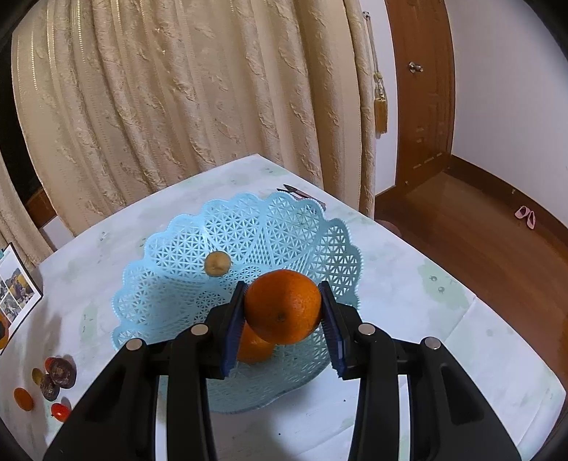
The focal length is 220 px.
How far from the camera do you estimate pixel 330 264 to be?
0.185 metres

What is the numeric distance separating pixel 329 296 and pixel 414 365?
0.169ft

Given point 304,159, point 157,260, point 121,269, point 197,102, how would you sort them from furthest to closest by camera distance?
point 304,159
point 197,102
point 121,269
point 157,260

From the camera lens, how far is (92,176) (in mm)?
445

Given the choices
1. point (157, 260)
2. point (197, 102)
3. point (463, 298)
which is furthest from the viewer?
point (197, 102)

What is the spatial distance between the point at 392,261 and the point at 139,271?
0.260m

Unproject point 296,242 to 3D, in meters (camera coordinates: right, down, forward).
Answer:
(0.012, 0.012, 0.225)

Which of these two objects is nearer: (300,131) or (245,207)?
(245,207)

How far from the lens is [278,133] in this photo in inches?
27.73

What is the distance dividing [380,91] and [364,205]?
602mm

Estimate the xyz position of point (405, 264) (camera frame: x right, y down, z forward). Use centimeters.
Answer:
(12.4, 3.4, 20.2)

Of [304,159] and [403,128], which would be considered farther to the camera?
[403,128]

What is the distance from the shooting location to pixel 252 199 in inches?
9.68

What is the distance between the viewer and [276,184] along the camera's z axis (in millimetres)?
373

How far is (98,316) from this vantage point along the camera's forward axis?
205 mm

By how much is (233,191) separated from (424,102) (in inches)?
61.14

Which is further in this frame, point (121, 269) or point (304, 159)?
point (304, 159)

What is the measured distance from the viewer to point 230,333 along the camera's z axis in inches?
3.04

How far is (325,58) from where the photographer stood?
1.944 ft

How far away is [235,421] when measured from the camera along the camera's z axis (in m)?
0.116

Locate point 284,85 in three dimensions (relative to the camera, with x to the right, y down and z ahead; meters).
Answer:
(0.004, -0.480, 0.630)

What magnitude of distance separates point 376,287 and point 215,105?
692 millimetres

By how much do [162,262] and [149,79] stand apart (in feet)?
1.974
